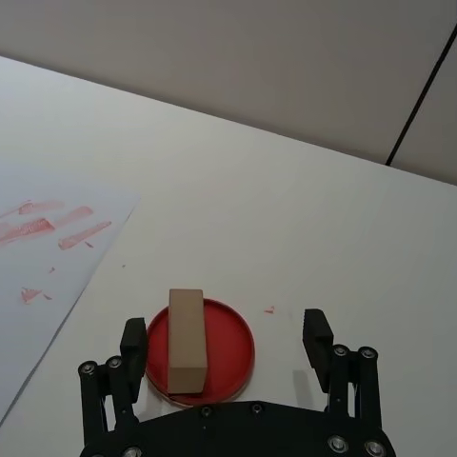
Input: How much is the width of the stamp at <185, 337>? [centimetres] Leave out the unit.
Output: 1.9
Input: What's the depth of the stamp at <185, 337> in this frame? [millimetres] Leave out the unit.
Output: 197
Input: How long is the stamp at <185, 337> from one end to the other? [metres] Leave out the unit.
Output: 0.056
